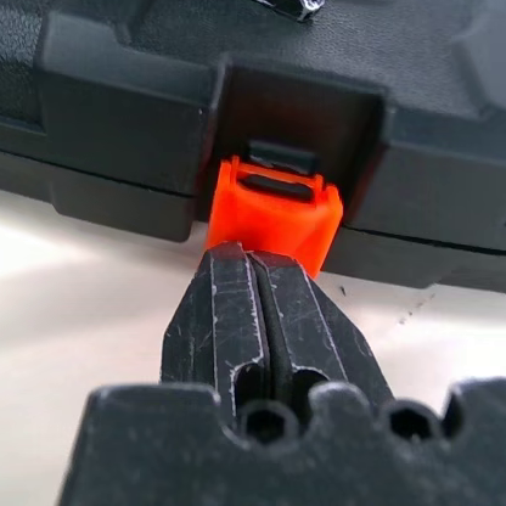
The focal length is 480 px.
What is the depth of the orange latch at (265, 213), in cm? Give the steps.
Actual span ~ 2.7 cm
Endpoints: (212, 200), (336, 231)
Span in pixels = sqrt((336 - 212)**2 + (231 - 200)**2) = 128 px
Depth = focal length * actual span / span in pixels = 480 * 2.7 / 128 = 10.1 cm
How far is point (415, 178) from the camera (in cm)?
9.9
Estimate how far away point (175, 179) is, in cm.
11.1
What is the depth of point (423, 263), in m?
0.125
